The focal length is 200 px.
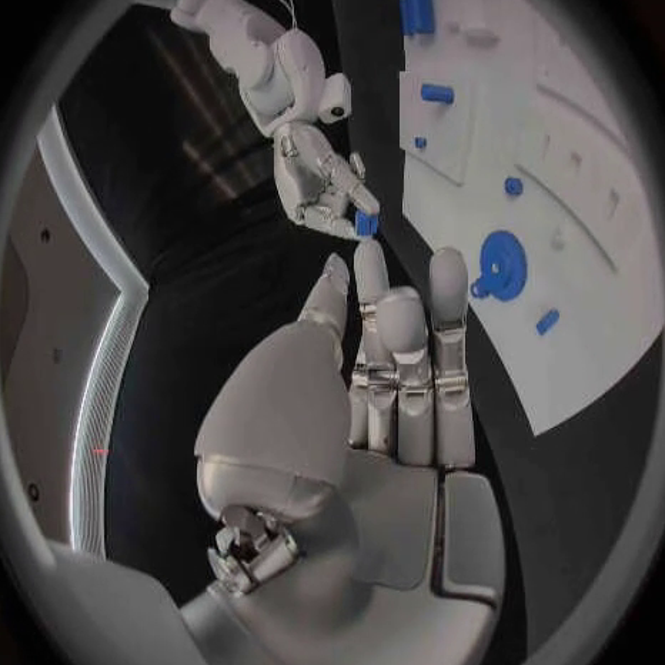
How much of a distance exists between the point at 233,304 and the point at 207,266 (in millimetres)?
543

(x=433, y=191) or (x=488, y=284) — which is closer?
(x=488, y=284)

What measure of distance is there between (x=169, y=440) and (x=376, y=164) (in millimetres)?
1148

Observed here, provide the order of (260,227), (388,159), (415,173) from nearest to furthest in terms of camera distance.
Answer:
(415,173) → (388,159) → (260,227)

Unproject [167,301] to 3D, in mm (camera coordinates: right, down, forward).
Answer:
(-1255, -189, 1163)

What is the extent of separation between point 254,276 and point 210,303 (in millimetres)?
306

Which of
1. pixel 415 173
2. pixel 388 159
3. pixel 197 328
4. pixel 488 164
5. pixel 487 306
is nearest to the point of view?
pixel 488 164

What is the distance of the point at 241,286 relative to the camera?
1.021m

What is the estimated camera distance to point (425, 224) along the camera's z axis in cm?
29.8

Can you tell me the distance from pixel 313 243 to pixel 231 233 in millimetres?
805

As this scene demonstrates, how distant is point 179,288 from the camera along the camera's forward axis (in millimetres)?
1198

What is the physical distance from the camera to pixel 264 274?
1.020 meters

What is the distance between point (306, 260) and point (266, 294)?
25.5 centimetres

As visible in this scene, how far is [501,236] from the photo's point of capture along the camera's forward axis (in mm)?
145

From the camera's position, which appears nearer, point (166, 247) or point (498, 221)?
point (498, 221)

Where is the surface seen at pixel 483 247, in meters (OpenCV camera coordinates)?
(0.169, -0.077, 0.173)

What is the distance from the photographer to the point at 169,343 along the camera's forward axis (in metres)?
0.944

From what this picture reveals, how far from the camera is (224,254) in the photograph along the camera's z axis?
1241 mm

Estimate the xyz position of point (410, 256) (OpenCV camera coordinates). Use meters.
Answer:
(0.172, -0.136, 0.400)

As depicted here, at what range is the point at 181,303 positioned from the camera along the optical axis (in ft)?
3.607

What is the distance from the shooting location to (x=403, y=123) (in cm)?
22.9

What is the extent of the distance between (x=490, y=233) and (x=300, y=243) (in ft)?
3.459

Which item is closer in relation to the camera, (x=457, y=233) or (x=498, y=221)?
(x=498, y=221)
